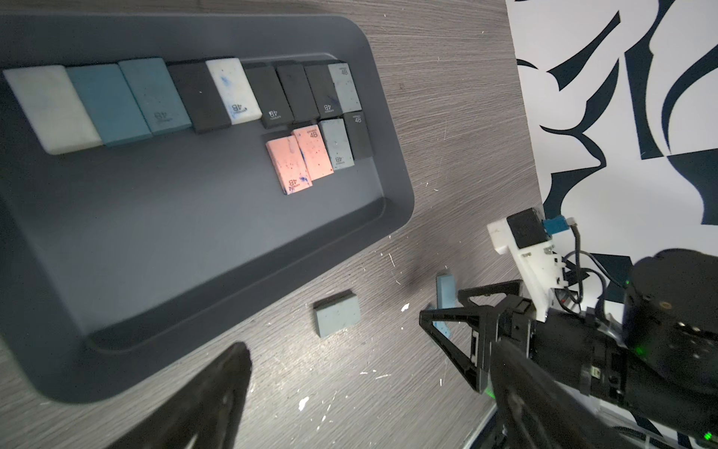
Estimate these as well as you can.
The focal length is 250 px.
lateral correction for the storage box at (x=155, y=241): Left
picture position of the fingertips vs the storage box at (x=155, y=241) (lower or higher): Lower
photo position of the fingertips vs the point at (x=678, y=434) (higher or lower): Higher
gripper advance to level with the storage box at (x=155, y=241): 8.7 cm
